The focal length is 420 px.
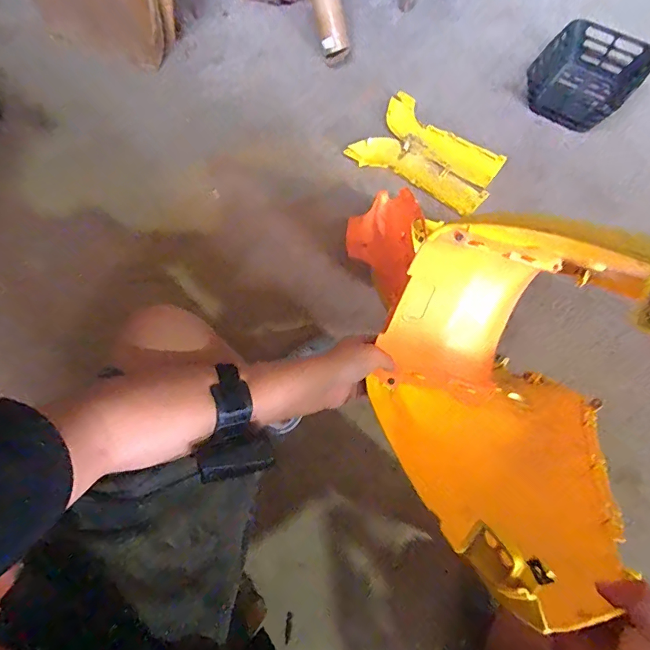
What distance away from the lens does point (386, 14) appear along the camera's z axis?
1.477 metres

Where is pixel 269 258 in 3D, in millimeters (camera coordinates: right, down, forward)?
(-156, -185, 1162)

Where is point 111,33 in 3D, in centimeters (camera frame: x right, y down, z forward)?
(-72.1, -98.4, 141.2)

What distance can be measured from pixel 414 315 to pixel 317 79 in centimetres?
113.9

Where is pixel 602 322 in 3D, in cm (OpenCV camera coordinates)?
(63.2, -0.5, 95.0)

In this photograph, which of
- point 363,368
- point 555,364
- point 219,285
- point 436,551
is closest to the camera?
point 363,368

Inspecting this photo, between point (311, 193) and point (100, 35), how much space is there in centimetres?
97.5

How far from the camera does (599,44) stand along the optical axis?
1.226m

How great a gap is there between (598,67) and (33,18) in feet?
5.886

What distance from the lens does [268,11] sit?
147.5 centimetres

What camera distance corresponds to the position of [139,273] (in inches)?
44.97

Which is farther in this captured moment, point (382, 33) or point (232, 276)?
point (382, 33)

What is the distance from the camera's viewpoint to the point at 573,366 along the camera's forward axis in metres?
0.991

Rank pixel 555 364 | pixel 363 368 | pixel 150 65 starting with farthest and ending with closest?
pixel 150 65, pixel 555 364, pixel 363 368

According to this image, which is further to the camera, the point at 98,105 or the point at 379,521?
the point at 98,105

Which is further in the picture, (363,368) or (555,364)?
(555,364)

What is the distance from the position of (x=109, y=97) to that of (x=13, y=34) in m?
0.313

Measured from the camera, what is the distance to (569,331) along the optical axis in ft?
3.287

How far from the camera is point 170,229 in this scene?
1215 millimetres

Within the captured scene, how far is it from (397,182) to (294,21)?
0.801 metres

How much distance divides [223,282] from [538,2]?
1.442 metres

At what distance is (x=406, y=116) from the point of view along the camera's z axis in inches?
48.87

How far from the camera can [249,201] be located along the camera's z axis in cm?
121.6
